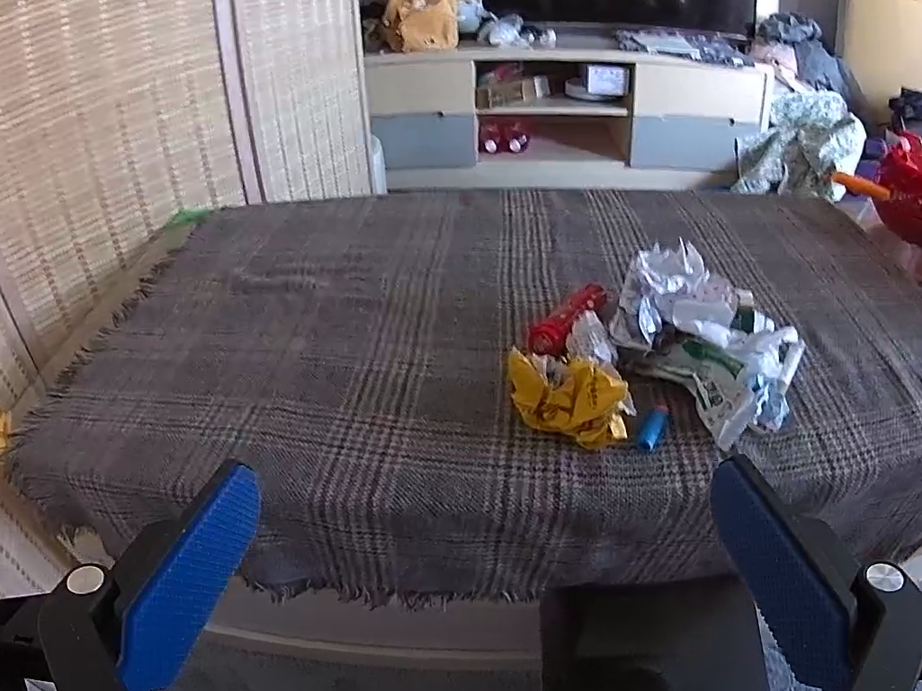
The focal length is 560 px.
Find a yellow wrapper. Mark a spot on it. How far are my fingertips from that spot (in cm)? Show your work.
Where the fingertips would meet: pixel (488, 451), depth ~ 13.1 cm
Yellow wrapper: pixel (579, 407), depth ~ 37.0 cm
Forward = object depth - fingertip depth = 37.0 - 13.1 = 23.9 cm
Right of the fingertips ~ 6.2 cm
Down from the fingertips ~ 3.3 cm
Straight-line distance = sqrt(forward**2 + right**2 + down**2) = sqrt(23.9**2 + 6.2**2 + 3.3**2) = 24.9 cm
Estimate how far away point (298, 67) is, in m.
0.962
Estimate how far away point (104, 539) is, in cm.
39.3
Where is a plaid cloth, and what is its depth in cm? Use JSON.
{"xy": [330, 346], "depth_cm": 49.1}
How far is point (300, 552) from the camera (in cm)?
37.4
